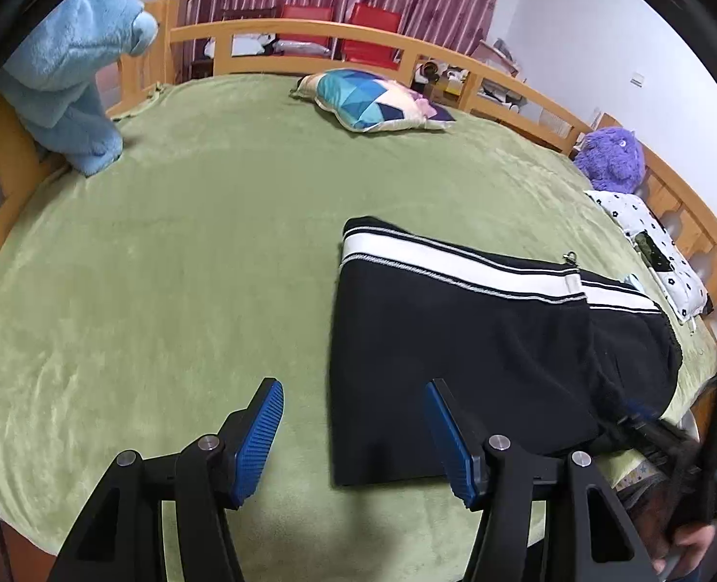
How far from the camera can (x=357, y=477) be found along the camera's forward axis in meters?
0.160

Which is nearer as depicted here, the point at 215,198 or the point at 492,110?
the point at 215,198

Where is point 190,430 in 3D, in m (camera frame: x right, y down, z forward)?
(-0.118, 0.096, 0.167)

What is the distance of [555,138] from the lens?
1.076 m

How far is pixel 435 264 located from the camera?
275mm

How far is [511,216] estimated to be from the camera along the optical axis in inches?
19.07

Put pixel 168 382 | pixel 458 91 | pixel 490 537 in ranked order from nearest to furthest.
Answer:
pixel 490 537, pixel 168 382, pixel 458 91

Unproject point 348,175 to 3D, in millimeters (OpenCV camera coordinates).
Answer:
(-14, -177, 432)

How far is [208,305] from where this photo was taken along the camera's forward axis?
23.8 centimetres

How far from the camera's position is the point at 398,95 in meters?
0.587

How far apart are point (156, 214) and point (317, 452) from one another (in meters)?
0.331

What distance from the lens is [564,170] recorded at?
966 millimetres

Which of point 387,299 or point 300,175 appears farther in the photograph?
point 300,175

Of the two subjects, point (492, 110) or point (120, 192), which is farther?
point (492, 110)

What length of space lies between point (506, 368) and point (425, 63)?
199.7 cm

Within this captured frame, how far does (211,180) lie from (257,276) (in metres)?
0.207

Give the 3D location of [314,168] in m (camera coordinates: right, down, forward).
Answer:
(-0.067, -0.190, 0.429)

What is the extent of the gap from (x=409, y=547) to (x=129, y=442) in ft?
0.701

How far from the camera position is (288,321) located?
0.804 ft

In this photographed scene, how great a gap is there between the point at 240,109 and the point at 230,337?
635 millimetres

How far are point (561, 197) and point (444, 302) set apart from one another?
73.7cm

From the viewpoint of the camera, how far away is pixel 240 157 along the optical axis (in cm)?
42.2

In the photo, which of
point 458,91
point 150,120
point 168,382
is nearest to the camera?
point 168,382
